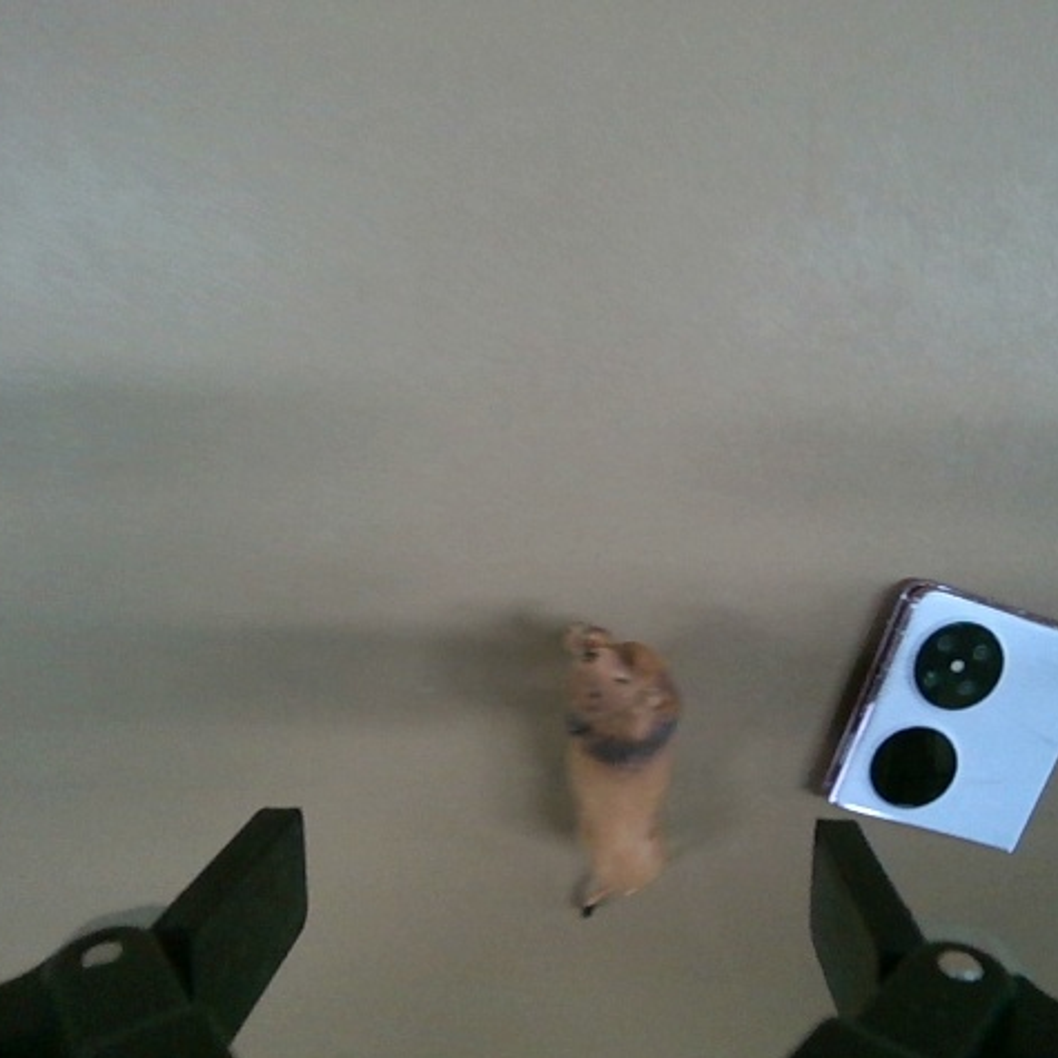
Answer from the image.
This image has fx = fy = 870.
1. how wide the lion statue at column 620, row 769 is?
1.2 inches
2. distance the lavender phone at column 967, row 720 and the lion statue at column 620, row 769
5.1 inches
